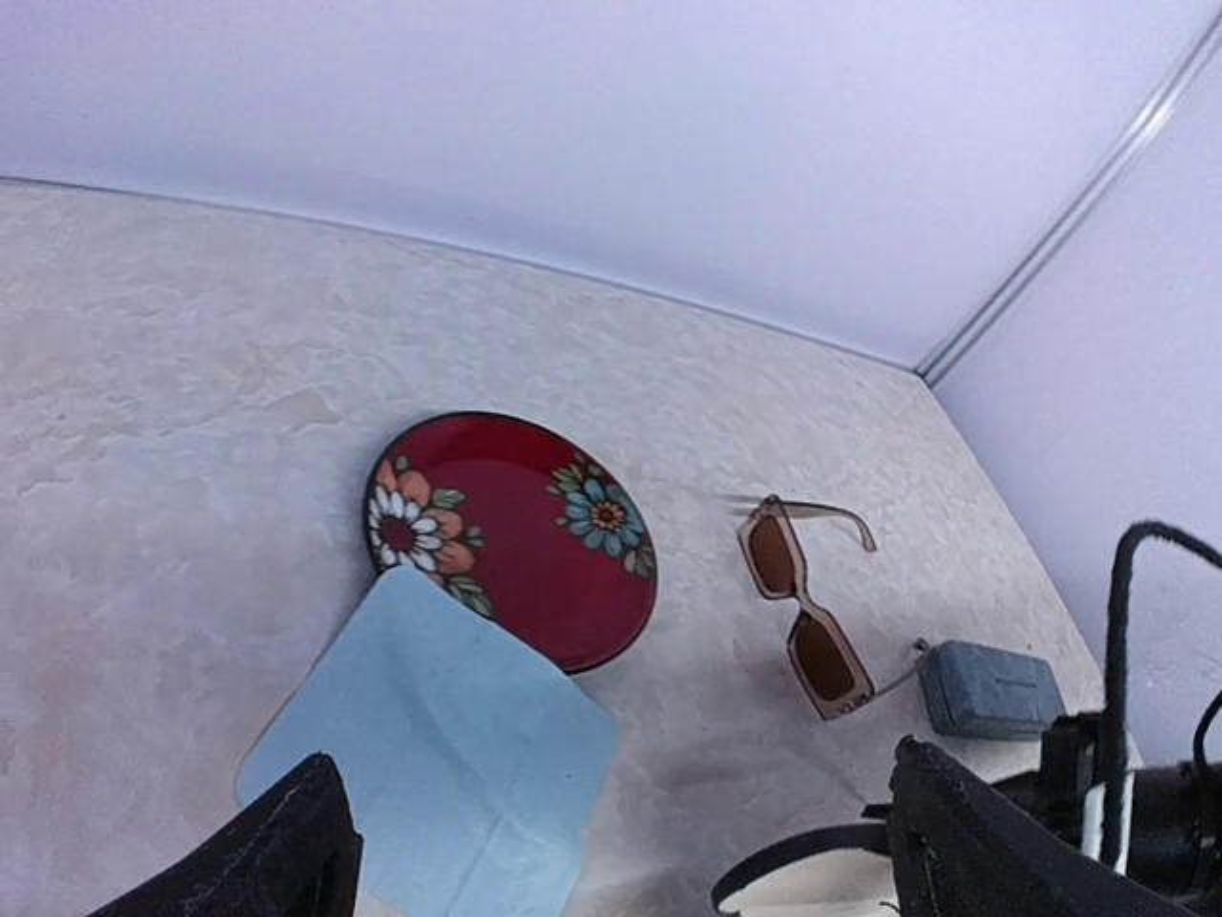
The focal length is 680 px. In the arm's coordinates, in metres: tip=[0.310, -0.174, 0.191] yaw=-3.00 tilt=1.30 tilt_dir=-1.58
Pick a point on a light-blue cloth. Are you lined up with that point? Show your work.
Light-blue cloth: pixel (468, 749)
Where the gripper would land, going straight down: (391, 910)
Offset right in the image ≈ 0.021 m
Offset up in the image ≈ 0.072 m
Image right, in the arm's axes = (cos(yaw), sin(yaw)) = (cos(-3.00), sin(-3.00)) = (-0.990, -0.141)
Image up, in the arm's axes = (-sin(yaw), cos(yaw)) = (0.141, -0.990)
Move = offset right · image right + offset up · image up = 0.021 · (-0.990, -0.141) + 0.072 · (0.141, -0.990) = (-0.011, -0.074) m
New position = tip + move = (0.310, -0.174) + (-0.011, -0.074) = (0.299, -0.248) m
Length of the move = √((-0.011)² + (-0.074)²) = 0.075 m
Lined up (within 0.02 m)? 0.075 ≥ 0.02, so no
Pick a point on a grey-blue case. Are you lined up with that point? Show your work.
Grey-blue case: pixel (986, 692)
Where the gripper would land, going straight down: (391, 910)
Offset right in the image ≈ 0.376 m
Offset up in the image ≈ 0.147 m
Image right, in the arm's axes = (cos(yaw), sin(yaw)) = (cos(-3.00), sin(-3.00)) = (-0.990, -0.141)
Image up, in the arm's axes = (-sin(yaw), cos(yaw)) = (0.141, -0.990)
Move = offset right · image right + offset up · image up = 0.376 · (-0.990, -0.141) + 0.147 · (0.141, -0.990) = (-0.352, -0.199) m
New position = tip + move = (0.310, -0.174) + (-0.352, -0.199) = (-0.042, -0.373) m
Length of the move = √((-0.352)² + (-0.199)²) = 0.404 m
Lined up (within 0.02 m)? 0.404 ≥ 0.02, so no
